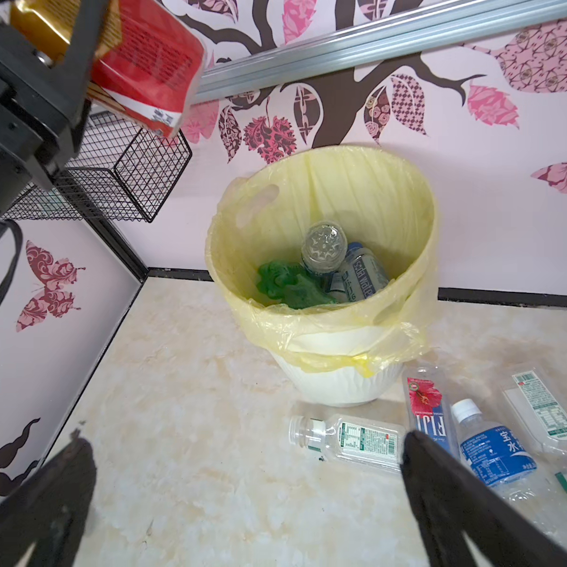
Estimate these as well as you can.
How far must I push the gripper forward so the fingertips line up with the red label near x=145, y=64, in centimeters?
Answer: Roughly 14.3 cm.
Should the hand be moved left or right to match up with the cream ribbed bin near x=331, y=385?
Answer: The cream ribbed bin near x=331, y=385? right.
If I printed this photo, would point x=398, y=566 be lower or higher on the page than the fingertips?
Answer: In the photo, point x=398, y=566 appears lower than the fingertips.
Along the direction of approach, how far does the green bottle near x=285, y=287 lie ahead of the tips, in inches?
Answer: Around 14.5 in to go.
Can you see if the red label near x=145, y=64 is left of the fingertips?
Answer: Yes.
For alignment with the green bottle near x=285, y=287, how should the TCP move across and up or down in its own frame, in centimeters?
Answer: To line the gripper up with the green bottle near x=285, y=287 in its own frame, it should move 6.4 cm right and 15.8 cm down.
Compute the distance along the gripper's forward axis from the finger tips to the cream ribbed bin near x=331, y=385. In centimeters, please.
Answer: 26.4 cm along the approach axis.
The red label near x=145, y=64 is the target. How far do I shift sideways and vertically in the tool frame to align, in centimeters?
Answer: In gripper coordinates, pointing the fingers straight at the red label near x=145, y=64 calls for a shift of 5.3 cm left and 10.3 cm up.
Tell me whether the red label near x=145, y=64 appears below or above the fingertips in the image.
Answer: The red label near x=145, y=64 appears above the fingertips in the image.
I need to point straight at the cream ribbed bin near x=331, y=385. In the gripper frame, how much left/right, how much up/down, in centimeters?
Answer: The gripper should go 12.1 cm right and 24.6 cm down.
